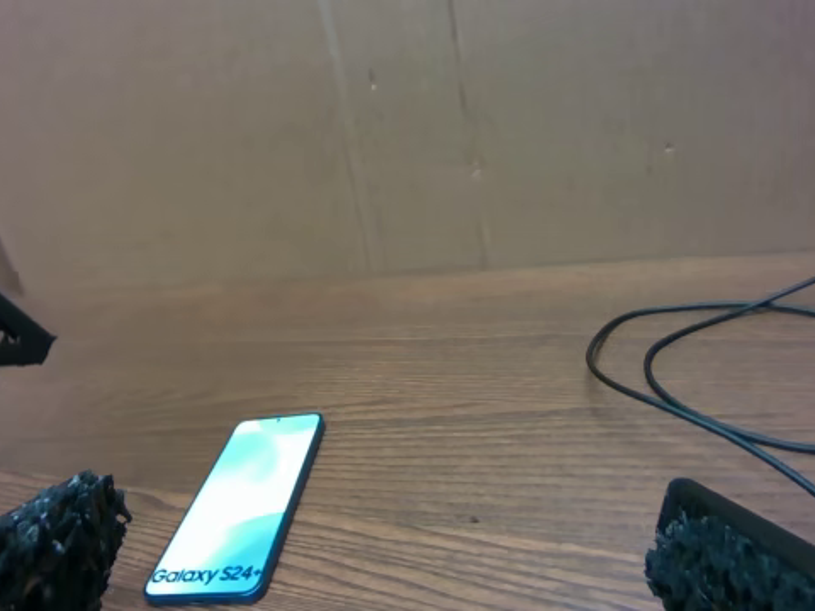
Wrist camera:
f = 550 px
the depth at the phone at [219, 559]? 325 mm
What translation, sideways and vertical only, points the jaws at the phone? left by 104 mm, down by 203 mm
